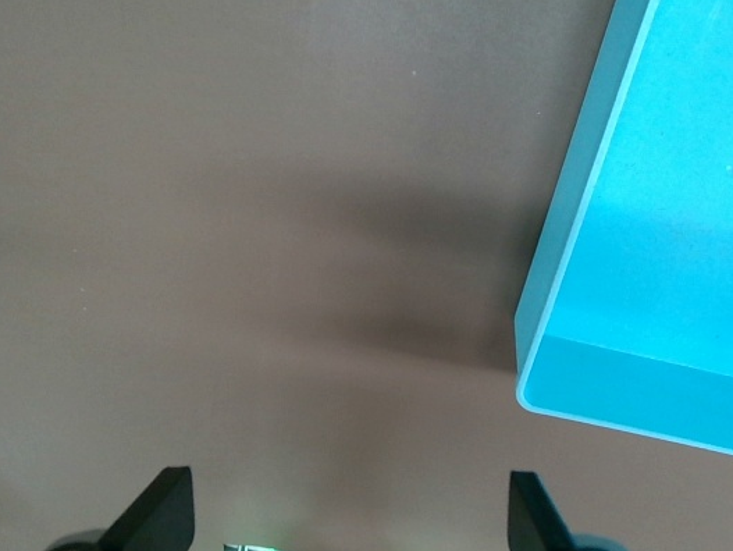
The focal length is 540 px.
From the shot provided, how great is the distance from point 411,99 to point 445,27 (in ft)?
0.163

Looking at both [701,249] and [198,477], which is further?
[198,477]

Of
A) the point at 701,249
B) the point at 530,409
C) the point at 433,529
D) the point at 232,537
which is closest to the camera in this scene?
the point at 530,409

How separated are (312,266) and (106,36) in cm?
21.2

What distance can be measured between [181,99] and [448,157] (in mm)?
193

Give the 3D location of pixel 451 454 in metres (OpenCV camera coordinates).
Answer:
(0.074, 0.155, 0.460)

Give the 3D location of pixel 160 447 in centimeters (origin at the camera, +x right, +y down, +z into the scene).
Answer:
(-18.9, 15.9, 49.9)

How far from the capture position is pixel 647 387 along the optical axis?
36.7 centimetres

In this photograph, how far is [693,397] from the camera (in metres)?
0.365

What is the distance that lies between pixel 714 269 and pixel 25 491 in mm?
651

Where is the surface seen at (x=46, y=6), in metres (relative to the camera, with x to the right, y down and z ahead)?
(-0.218, -0.183, 0.379)

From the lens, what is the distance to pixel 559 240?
0.310m

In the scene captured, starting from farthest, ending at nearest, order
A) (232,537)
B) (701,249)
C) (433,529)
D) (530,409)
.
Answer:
(232,537) → (433,529) → (701,249) → (530,409)

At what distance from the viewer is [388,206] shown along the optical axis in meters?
0.394

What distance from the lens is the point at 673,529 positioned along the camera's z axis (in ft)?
1.502

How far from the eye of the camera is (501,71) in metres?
0.353

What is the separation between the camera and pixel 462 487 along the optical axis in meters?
0.471

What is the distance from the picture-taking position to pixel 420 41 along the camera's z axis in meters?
0.354

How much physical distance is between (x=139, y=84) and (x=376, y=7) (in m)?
0.174

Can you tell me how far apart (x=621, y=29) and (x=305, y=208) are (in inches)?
9.15

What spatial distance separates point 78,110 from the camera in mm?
400

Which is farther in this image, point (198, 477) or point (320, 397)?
point (198, 477)

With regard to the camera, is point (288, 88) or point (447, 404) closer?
point (288, 88)
